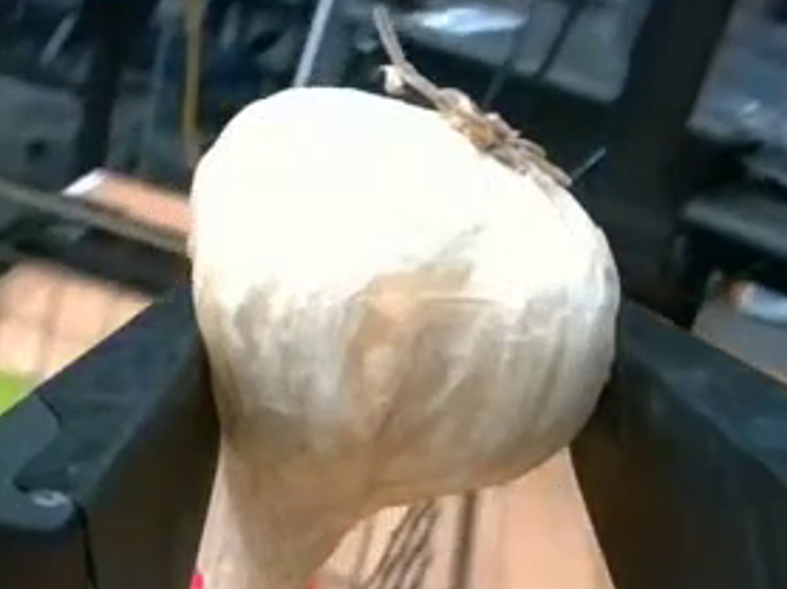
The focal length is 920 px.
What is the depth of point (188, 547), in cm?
8.8
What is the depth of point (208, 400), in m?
0.092
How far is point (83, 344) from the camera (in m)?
0.543
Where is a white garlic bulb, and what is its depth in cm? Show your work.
Pixel: (406, 267)
Edges: (212, 373), (608, 359)
Size in the image = √((608 - 212)² + (373 - 359)²) = 396 px
Real size ≈ 3.8 cm
Distance = focal length · real size / size in the image = 920 · 3.8 / 396 = 8.8 cm
